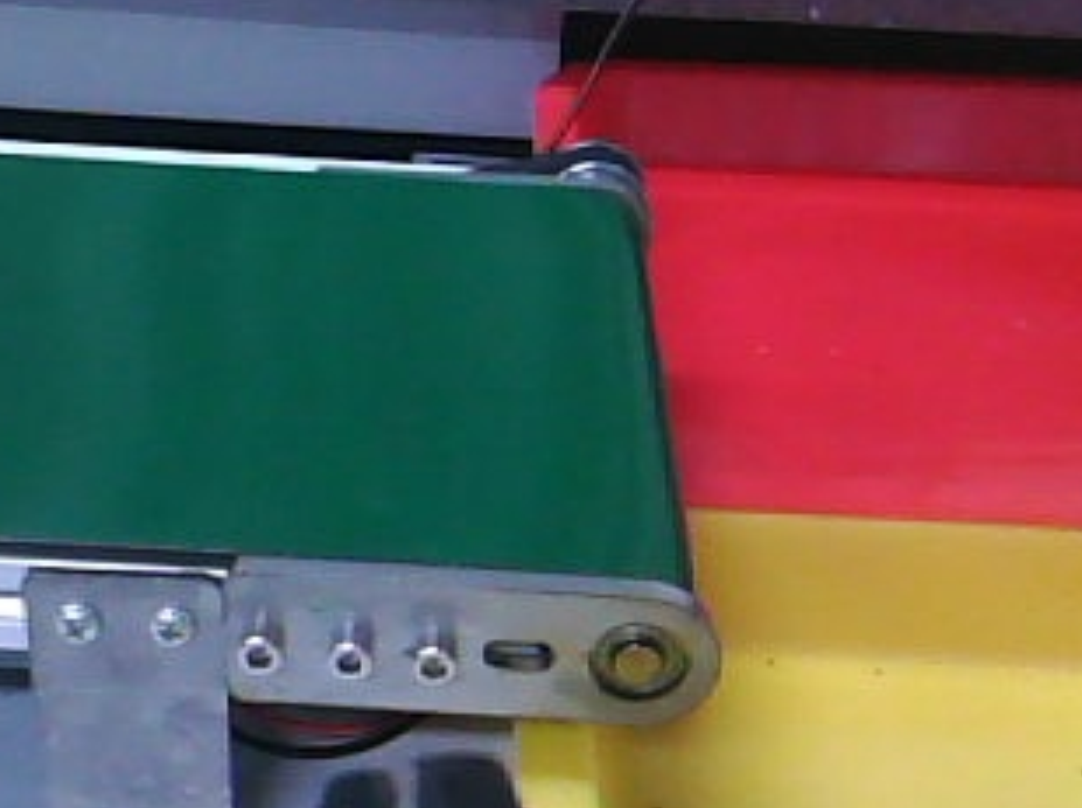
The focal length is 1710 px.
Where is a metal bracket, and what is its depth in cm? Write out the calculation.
Location: (124, 645)
Opposite edges: (41, 727), (226, 720)
Apparent span = sqrt((226 - 41)**2 + (727 - 720)**2) = 185 px
True span ~ 3.3 cm
Distance = focal length * true span / apparent span = 1710 * 3.3 / 185 = 30.5 cm
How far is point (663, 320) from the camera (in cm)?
49.0
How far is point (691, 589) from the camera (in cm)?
28.4
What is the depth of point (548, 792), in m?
0.30
